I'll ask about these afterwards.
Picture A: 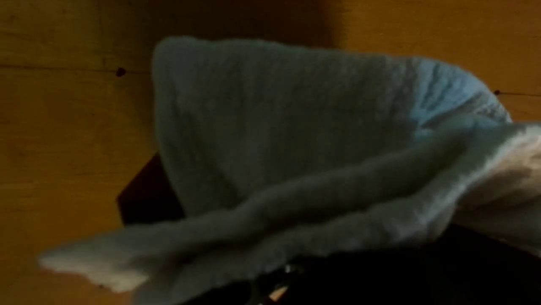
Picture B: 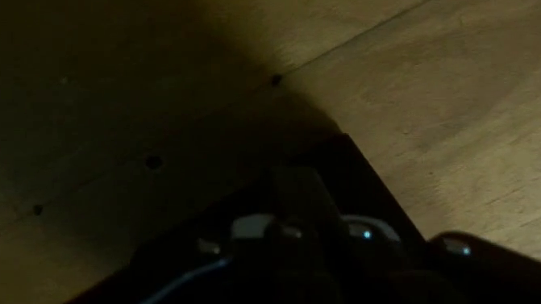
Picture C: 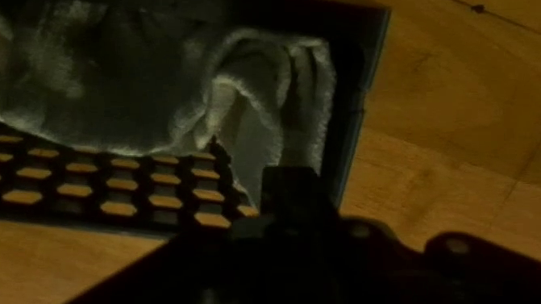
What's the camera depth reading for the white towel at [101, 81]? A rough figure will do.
Approximately 8 in
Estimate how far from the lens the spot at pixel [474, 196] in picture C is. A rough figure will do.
Approximately 14 in
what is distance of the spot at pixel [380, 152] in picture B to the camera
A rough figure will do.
Approximately 13 in
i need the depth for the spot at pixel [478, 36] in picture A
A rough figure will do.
Approximately 9 in
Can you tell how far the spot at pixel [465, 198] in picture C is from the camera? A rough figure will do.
Approximately 14 in
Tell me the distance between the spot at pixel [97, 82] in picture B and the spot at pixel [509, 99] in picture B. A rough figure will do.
Approximately 8 in
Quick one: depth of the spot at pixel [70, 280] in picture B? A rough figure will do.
Approximately 13 in
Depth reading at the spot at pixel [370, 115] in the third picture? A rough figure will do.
Approximately 13 in
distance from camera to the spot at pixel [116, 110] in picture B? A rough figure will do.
Approximately 12 in
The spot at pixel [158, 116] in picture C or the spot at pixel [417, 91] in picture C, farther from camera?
The spot at pixel [417, 91] in picture C
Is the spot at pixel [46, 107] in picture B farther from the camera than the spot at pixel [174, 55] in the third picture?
Yes
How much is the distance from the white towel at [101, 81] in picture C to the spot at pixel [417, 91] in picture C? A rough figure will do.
Approximately 7 in
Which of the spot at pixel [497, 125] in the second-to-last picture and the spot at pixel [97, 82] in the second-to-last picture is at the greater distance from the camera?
The spot at pixel [497, 125] in the second-to-last picture
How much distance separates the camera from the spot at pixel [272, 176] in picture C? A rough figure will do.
Approximately 6 in
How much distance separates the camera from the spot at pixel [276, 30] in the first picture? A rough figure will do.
Approximately 8 in
